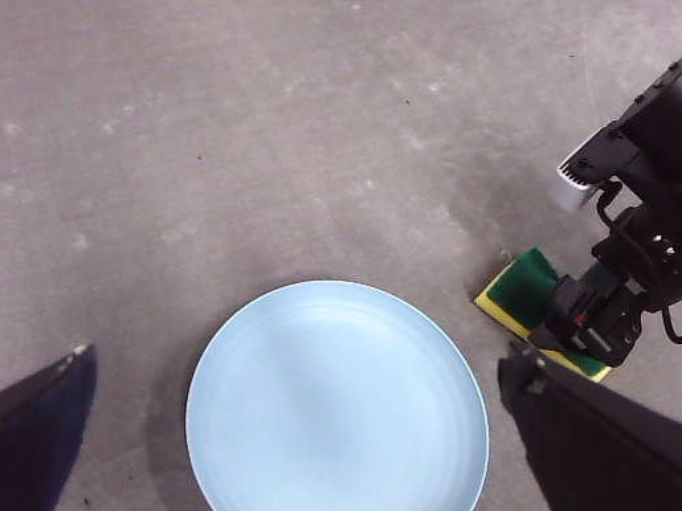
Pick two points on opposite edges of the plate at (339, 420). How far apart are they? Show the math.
Real size ≈ 20.5 cm
Edge pixels: (186, 420), (487, 420)
Size in the image = 487 - 186 = 301 px
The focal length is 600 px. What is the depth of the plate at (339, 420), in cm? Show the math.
Distance from the camera = focal length × real size / size in the image = 600 × 20.5 / 301 = 40.9 cm
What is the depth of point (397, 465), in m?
0.408
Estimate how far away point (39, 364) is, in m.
0.426
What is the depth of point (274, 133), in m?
0.585
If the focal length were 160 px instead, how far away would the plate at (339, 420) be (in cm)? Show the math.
Distance from the camera = focal length × real size / size in the image = 160 × 20.5 / 301 = 10.9 cm
